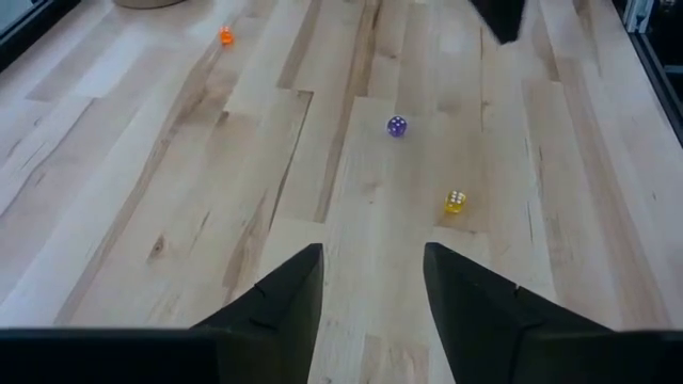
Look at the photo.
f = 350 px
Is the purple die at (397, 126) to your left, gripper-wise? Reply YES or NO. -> NO
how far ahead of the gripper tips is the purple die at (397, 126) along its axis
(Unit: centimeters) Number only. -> 23.6
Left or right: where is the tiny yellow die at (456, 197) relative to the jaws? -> right
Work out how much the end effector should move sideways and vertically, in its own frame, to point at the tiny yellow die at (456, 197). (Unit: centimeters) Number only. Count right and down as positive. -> 8.1, 4.3
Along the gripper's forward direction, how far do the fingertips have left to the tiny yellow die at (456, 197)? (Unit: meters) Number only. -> 0.169
